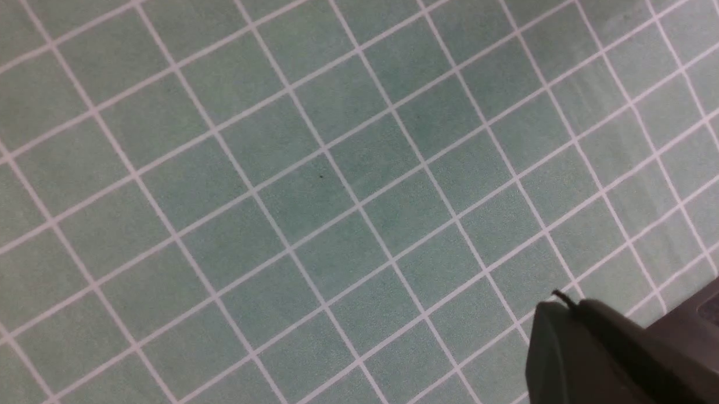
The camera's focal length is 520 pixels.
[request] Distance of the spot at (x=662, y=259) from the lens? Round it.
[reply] About 38 centimetres from the camera.
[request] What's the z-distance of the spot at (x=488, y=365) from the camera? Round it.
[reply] The camera is 35 centimetres from the spot at (x=488, y=365).
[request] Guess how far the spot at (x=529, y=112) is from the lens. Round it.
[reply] Its depth is about 36 centimetres.
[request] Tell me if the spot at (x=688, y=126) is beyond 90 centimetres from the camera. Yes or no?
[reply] no
